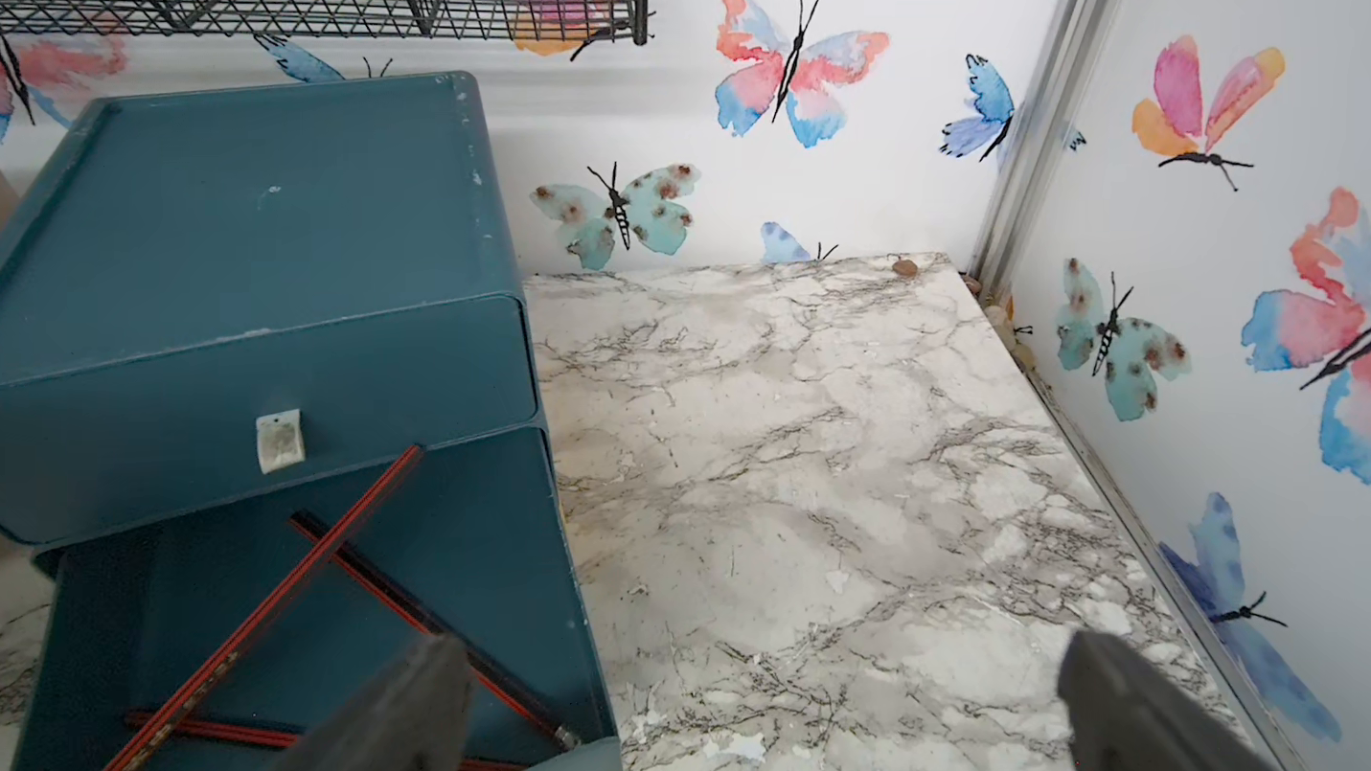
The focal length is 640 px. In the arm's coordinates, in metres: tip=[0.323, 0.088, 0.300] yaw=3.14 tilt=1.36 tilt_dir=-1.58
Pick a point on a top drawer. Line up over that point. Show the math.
Top drawer: at (253, 249)
Where the gripper would land: below the picture
Error right in the picture ≈ -0.196 m
Error up in the picture ≈ 0.171 m
Picture right, in the arm's axes = (cos(yaw), sin(yaw)) = (cos(3.14), sin(3.14)) = (-1.000, 0.002)
Picture up, in the arm's axes = (-sin(yaw), cos(yaw)) = (-0.002, -1.000)
Move = error right · picture right + error up · picture up = -0.196 · (-1.000, 0.002) + 0.171 · (-0.002, -1.000) = (0.196, -0.171) m
New position = tip + move = (0.323, 0.088) + (0.196, -0.171) = (0.519, -0.083) m
Length of the move = √(0.196² + (-0.171)²) = 0.260 m
Lined up to begin with (within 0.02 m)? 0.260 ≥ 0.02, so no
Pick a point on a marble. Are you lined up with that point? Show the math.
Marble: at (847, 540)
Where the gripper would land: below the picture
Error right in the picture ≈ 0.085 m
Error up in the picture ≈ 0.210 m
Picture right, in the arm's axes = (cos(yaw), sin(yaw)) = (cos(3.14), sin(3.14)) = (-1.000, 0.002)
Picture up, in the arm's axes = (-sin(yaw), cos(yaw)) = (-0.002, -1.000)
Move = error right · picture right + error up · picture up = 0.085 · (-1.000, 0.002) + 0.210 · (-0.002, -1.000) = (-0.085, -0.210) m
New position = tip + move = (0.323, 0.088) + (-0.085, -0.210) = (0.238, -0.122) m
Length of the move = √((-0.085)² + (-0.210)²) = 0.227 m
Lined up (within 0.02 m)? 0.227 ≥ 0.02, so no
